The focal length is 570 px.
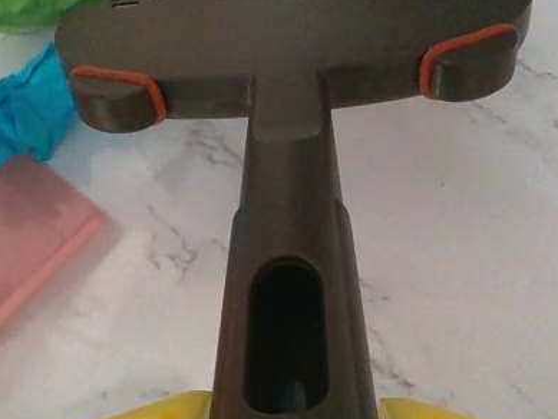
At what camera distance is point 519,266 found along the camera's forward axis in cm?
19.8

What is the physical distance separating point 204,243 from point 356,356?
0.130m

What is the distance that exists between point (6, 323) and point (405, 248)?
0.479 ft

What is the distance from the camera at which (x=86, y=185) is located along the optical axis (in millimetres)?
216

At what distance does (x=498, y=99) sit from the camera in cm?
21.4

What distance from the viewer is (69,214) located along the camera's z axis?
21.3cm

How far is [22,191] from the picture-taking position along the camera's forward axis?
0.711 feet

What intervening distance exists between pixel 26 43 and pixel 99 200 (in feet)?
0.249

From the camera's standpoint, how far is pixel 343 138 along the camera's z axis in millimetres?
214

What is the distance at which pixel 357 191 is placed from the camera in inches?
8.20

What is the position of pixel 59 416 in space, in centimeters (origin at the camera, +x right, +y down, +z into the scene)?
(-7.5, 7.1, 19.6)

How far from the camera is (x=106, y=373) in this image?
0.651 feet

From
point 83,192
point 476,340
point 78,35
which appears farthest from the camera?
point 83,192

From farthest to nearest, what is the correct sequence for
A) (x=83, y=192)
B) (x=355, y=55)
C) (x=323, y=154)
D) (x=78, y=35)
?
1. (x=83, y=192)
2. (x=78, y=35)
3. (x=355, y=55)
4. (x=323, y=154)

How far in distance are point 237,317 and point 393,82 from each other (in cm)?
8.5

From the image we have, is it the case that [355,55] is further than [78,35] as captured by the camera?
No

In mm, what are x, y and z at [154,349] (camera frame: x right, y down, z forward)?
(-44, 49, 199)

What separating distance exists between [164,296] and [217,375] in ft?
0.404

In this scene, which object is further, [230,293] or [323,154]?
[323,154]

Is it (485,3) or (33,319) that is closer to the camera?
(485,3)

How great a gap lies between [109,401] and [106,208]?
69 mm

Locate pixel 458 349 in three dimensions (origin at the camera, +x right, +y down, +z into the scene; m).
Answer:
(0.062, 0.048, 0.192)

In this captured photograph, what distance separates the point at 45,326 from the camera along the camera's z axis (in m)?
0.204
